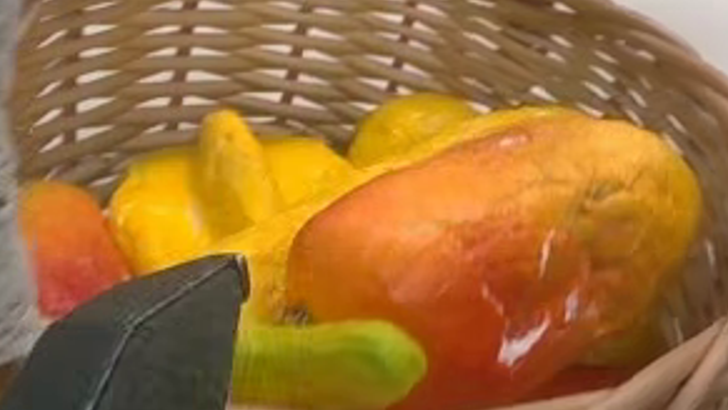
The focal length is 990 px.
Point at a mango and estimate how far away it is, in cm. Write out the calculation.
Pixel: (519, 248)
Endpoints: (438, 155), (568, 366)
Size in pixels = √((568 − 438)² + (366 − 155)²) = 248 px
Real size ≈ 5.1 cm
Depth = focal length × real size ÷ size in pixels = 990 × 5.1 ÷ 248 = 20.4 cm
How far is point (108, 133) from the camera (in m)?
0.281
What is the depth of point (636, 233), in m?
0.211
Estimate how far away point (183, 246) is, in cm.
25.6
